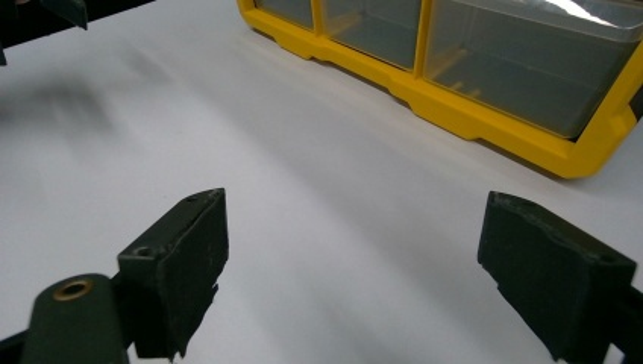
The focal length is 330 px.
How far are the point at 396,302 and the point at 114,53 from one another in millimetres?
441

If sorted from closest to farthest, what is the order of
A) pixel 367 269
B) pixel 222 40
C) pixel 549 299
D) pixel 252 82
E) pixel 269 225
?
pixel 549 299, pixel 367 269, pixel 269 225, pixel 252 82, pixel 222 40

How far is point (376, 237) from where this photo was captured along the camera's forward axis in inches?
8.00

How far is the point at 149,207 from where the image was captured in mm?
239

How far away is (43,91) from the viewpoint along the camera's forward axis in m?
0.363

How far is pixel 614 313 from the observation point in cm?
6.3

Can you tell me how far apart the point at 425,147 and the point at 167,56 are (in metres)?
0.322

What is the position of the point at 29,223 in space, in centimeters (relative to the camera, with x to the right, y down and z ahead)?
(-21.4, 3.1, 24.1)

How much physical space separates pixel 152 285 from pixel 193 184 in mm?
198

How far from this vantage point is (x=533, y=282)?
0.254 ft

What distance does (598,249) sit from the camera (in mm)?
66

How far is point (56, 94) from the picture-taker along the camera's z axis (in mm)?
356

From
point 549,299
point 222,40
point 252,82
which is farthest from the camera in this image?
point 222,40

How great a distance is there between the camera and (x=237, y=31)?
0.422 meters

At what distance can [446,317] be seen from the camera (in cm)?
16.8

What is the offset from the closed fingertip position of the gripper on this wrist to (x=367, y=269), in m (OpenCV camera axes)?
(0.018, 0.044, 0.078)

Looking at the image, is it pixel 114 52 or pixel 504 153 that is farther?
pixel 114 52

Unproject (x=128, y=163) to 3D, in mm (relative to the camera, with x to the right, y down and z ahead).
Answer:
(-161, -16, 274)

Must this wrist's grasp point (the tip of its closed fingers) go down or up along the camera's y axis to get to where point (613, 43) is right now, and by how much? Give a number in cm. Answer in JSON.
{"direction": "up", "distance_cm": 7.4}

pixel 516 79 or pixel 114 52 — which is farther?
pixel 114 52

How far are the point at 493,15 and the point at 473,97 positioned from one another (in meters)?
0.057

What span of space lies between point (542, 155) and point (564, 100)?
0.035m

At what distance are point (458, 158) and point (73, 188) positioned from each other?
298 mm

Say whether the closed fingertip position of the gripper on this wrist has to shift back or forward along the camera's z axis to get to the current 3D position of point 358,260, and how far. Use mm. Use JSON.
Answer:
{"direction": "forward", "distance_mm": 83}

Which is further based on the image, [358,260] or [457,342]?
[358,260]

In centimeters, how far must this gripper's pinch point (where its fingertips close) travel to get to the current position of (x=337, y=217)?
10.5

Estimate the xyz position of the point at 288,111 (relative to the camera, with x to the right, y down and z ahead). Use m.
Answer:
(-0.029, -0.063, 0.297)
